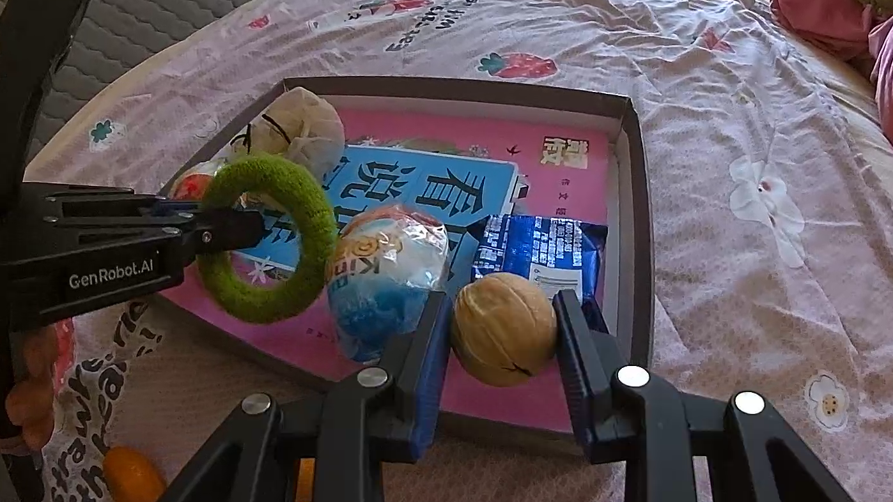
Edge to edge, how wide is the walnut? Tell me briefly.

1.2 in, roughly.

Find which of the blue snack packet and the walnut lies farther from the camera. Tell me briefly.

The blue snack packet, by depth.

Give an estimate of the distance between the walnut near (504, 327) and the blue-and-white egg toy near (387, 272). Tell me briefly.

My estimate is 2.0 in.

